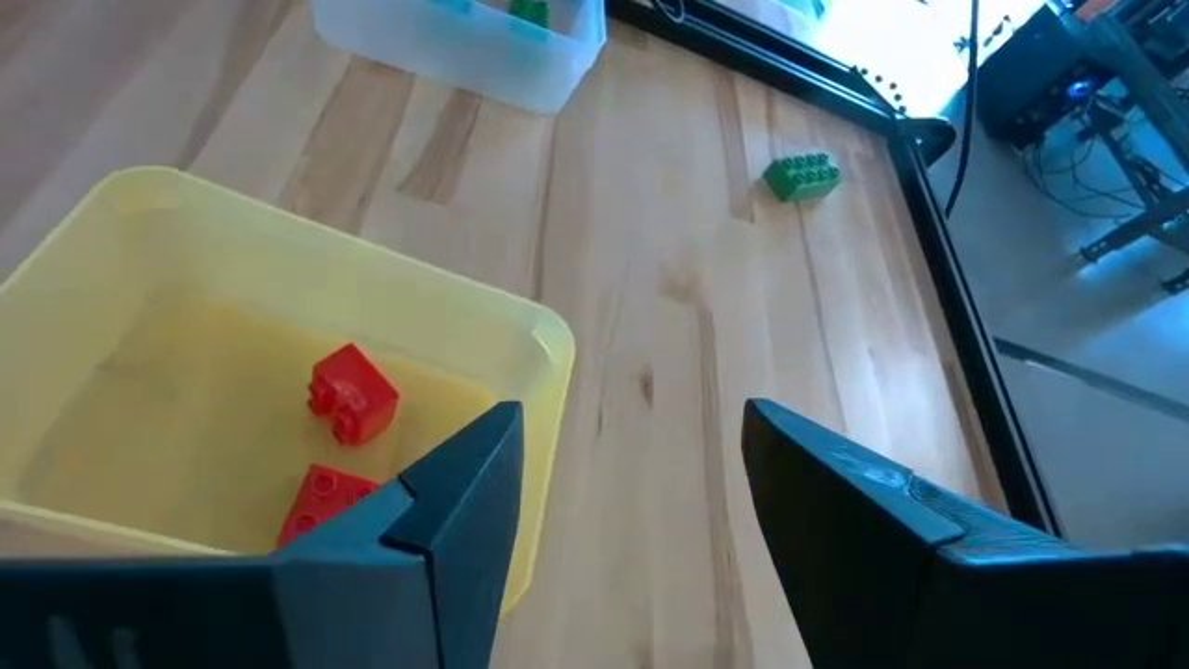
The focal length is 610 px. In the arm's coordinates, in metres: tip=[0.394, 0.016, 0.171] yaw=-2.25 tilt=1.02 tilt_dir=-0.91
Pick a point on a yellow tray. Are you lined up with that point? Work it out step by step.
Yellow tray: pixel (179, 303)
Where the gripper would land, going straight down: (459, 616)
Error right in the image ≈ -0.141 m
Error up in the image ≈ 0.114 m
Image right, in the arm's axes = (cos(yaw), sin(yaw)) = (cos(-2.25), sin(-2.25)) = (-0.628, -0.778)
Image up, in the arm's axes = (-sin(yaw), cos(yaw)) = (0.778, -0.628)
Move = error right × image right + error up × image up = -0.141 × (-0.628, -0.778) + 0.114 × (0.778, -0.628) = (0.177, 0.038) m
Goal = tip + move = (0.394, 0.016) + (0.177, 0.038) = (0.571, 0.054) m
Length of the move = √(0.177² + 0.038²) = 0.181 m
Lined up (within 0.02 m)? 0.181 ≥ 0.02, so no
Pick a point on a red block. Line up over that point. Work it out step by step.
Red block: pixel (353, 393)
Where the gripper would land, going straight down: (459, 616)
Error right in the image ≈ -0.059 m
Error up in the image ≈ 0.073 m
Image right, in the arm's axes = (cos(yaw), sin(yaw)) = (cos(-2.25), sin(-2.25)) = (-0.628, -0.778)
Image up, in the arm's axes = (-sin(yaw), cos(yaw)) = (0.778, -0.628)
Move = error right × image right + error up × image up = -0.059 × (-0.628, -0.778) + 0.073 × (0.778, -0.628) = (0.094, 0.000) m
Goal = tip + move = (0.394, 0.016) + (0.094, 0.000) = (0.488, 0.016) m
Length of the move = √(0.094² + 0.000²) = 0.094 m
Lined up already (within 0.02 m)? 0.094 ≥ 0.02, so no
